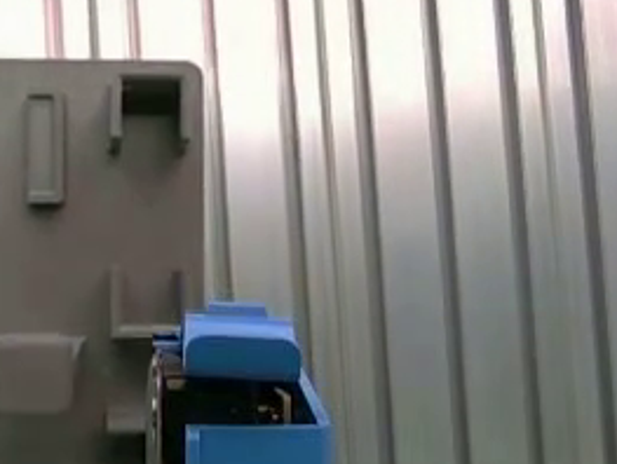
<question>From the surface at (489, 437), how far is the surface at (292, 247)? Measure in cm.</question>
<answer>14.3cm.</answer>
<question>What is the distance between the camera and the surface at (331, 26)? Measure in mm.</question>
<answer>497mm.</answer>
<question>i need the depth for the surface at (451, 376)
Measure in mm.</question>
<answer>497mm.</answer>
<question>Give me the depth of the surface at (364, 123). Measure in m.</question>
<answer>0.499m.</answer>
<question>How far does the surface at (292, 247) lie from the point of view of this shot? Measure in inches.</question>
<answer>19.1in.</answer>
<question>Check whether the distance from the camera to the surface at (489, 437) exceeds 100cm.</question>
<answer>No.</answer>
